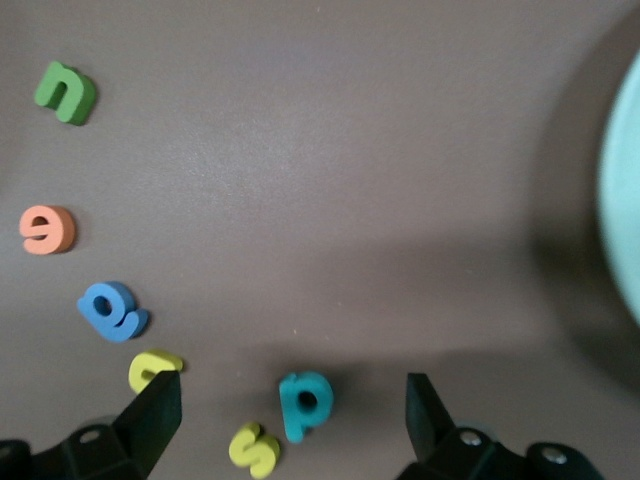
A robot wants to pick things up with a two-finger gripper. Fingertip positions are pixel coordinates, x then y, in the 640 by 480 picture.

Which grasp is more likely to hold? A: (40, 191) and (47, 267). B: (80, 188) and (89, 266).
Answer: A

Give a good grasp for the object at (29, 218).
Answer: [[47, 185], [57, 272]]

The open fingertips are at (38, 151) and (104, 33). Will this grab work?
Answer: Yes

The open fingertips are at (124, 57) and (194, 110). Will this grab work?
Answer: No

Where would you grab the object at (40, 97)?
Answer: [[38, 72], [106, 120]]

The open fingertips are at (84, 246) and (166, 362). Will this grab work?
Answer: No

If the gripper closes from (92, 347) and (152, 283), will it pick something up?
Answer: Yes

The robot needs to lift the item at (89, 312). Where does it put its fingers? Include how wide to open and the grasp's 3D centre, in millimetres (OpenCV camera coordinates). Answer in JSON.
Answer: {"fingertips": [[90, 338], [144, 281]], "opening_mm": 47, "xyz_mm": [-109, 37, 204]}

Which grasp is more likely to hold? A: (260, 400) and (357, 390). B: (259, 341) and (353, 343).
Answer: A

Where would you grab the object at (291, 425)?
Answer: [[264, 405], [356, 406]]

